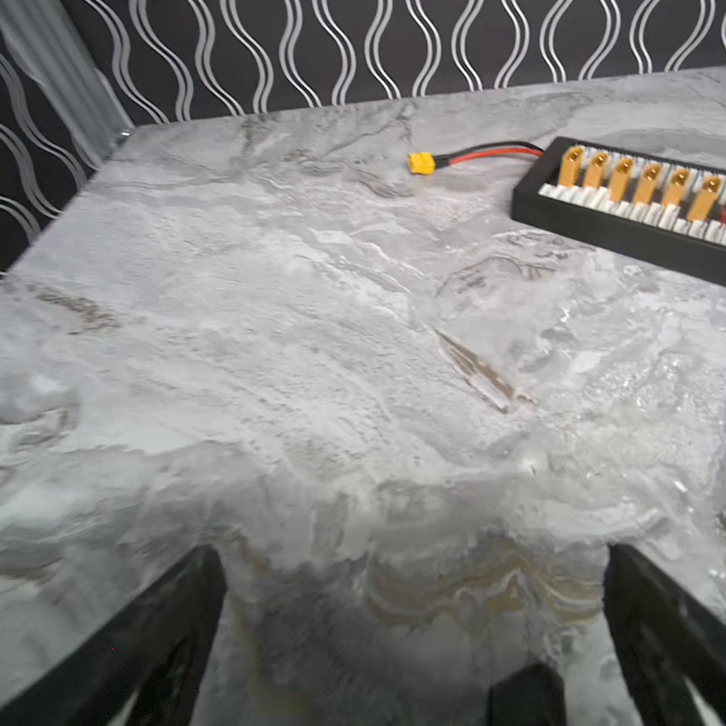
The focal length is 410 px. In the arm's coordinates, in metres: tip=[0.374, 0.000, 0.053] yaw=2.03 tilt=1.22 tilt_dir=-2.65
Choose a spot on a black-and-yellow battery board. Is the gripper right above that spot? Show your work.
Black-and-yellow battery board: pixel (667, 216)
Where the gripper would land: (426, 615)
Offset right in the image ≈ 0.128 m
Offset up in the image ≈ 0.160 m
Image right, in the arm's axes = (cos(yaw), sin(yaw)) = (cos(2.03), sin(2.03)) = (-0.443, 0.896)
Image up, in the arm's axes = (-sin(yaw), cos(yaw)) = (-0.896, -0.443)
Move = offset right × image right + offset up × image up = 0.128 × (-0.443, 0.896) + 0.160 × (-0.896, -0.443) = (-0.200, 0.044) m
Goal = tip + move = (0.374, 0.000) + (-0.200, 0.044) = (0.174, 0.044) m
Length of the move = √((-0.200)² + 0.044²) = 0.205 m
Lined up (within 0.02 m)? 0.205 ≥ 0.02, so no
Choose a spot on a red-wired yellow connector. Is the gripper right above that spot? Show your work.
Red-wired yellow connector: pixel (421, 162)
Where the gripper would land: (426, 615)
Offset right in the image ≈ 0.002 m
Offset up in the image ≈ 0.251 m
Image right, in the arm's axes = (cos(yaw), sin(yaw)) = (cos(2.03), sin(2.03)) = (-0.443, 0.896)
Image up, in the arm's axes = (-sin(yaw), cos(yaw)) = (-0.896, -0.443)
Move = offset right × image right + offset up × image up = 0.002 × (-0.443, 0.896) + 0.251 × (-0.896, -0.443) = (-0.226, -0.109) m
Goal = tip + move = (0.374, 0.000) + (-0.226, -0.109) = (0.148, -0.109) m
Length of the move = √((-0.226)² + (-0.109)²) = 0.251 m
Lined up (within 0.02 m)? 0.251 ≥ 0.02, so no
